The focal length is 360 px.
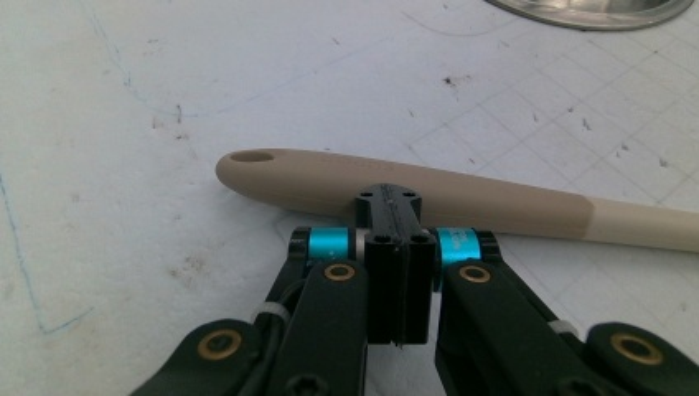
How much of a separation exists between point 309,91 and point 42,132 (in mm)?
105

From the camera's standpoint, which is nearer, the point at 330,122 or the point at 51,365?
the point at 51,365

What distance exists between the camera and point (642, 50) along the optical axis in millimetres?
173

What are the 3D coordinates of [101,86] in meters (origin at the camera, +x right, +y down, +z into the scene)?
(-0.106, -0.048, 0.152)

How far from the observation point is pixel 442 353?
7.2 centimetres

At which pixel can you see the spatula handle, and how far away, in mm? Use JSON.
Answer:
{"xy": [497, 202], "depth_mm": 99}

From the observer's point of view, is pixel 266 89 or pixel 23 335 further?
pixel 266 89

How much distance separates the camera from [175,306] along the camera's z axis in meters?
0.105

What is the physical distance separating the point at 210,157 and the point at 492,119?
113 millimetres

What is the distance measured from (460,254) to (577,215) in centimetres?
5.8

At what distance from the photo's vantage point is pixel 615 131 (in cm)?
14.5

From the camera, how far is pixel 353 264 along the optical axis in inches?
2.76

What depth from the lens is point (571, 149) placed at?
0.456 ft

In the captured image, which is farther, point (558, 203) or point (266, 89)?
point (266, 89)

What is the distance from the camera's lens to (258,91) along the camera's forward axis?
0.498 feet

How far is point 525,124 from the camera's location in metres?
0.145

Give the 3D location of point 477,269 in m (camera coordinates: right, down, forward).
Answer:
(0.025, 0.014, 0.070)

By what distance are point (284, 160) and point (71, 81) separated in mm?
122
